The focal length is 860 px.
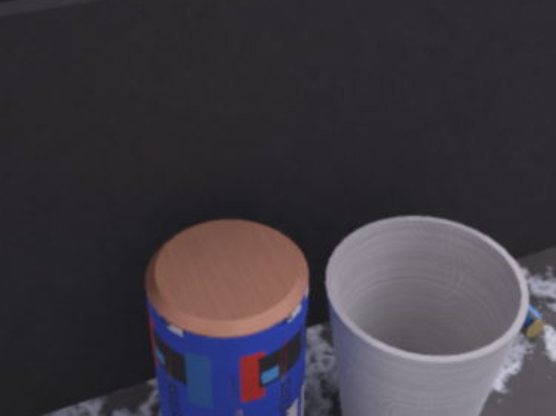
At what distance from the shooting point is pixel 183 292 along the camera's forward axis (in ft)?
1.11

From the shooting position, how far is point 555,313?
495 millimetres

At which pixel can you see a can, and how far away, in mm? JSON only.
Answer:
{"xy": [229, 354], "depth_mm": 334}

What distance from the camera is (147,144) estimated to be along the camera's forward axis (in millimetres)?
365

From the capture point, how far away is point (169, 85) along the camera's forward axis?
13.82 inches

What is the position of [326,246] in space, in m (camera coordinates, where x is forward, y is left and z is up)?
(0.451, -0.026, -0.020)

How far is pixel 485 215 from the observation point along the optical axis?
489mm

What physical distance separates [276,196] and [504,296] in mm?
116

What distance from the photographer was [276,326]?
1.094 feet

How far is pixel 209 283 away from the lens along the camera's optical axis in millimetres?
342

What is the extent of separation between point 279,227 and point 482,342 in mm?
112

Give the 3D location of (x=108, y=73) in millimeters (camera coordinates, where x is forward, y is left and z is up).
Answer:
(337, 66, 53)

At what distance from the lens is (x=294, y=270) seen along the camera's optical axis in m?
0.35

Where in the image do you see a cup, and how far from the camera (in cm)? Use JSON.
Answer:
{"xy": [423, 313], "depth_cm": 43.1}
